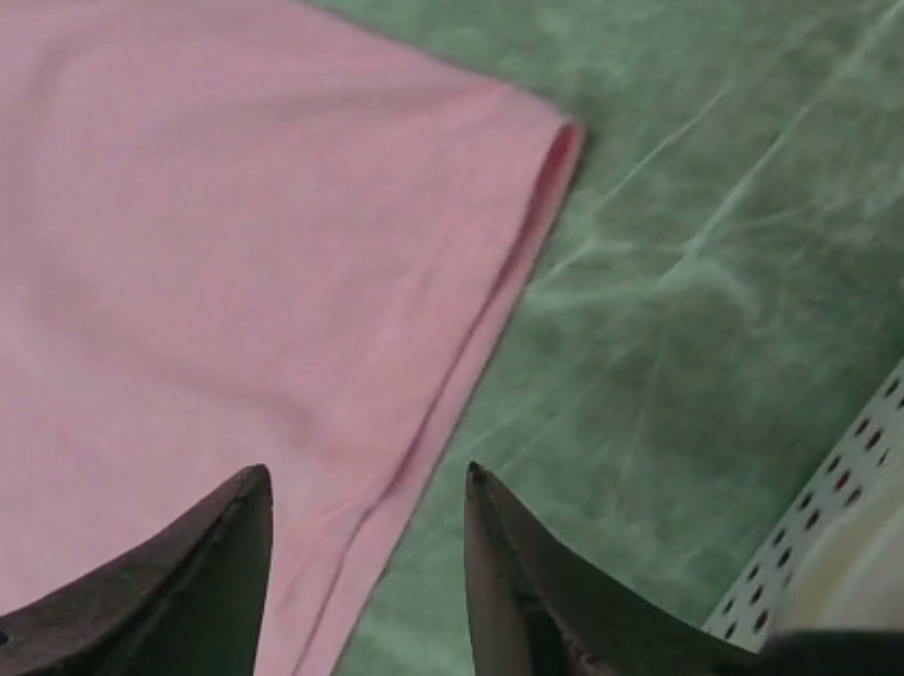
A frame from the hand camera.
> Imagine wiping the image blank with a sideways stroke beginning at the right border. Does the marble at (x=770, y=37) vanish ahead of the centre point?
yes
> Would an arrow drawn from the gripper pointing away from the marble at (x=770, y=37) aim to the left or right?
left
